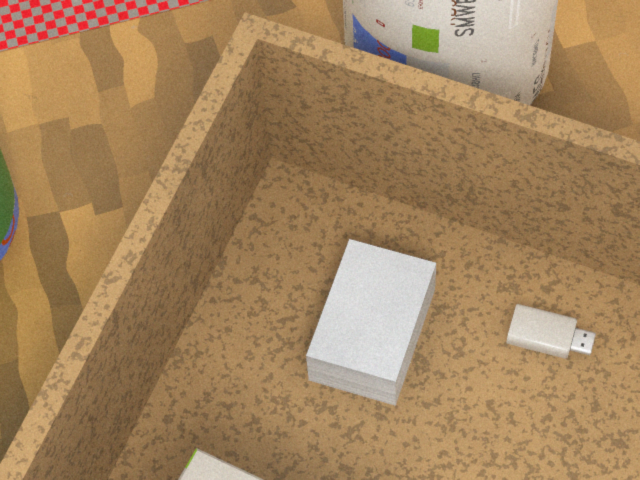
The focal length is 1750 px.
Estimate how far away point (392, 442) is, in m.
0.562
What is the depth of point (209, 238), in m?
0.577
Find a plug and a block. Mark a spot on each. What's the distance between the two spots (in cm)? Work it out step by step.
Plug: pixel (548, 332), depth ≈ 57.2 cm
Block: pixel (371, 322), depth ≈ 56.2 cm
Gap in the image plane ≈ 5.8 cm
Depth gap = 57.2 - 56.2 = 1.0 cm
Straight-line distance = sqrt(gap in the image plane^2 + depth gap^2) = sqrt(5.8^2 + 1.0^2) = 5.9 cm
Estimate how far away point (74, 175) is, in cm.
62.0
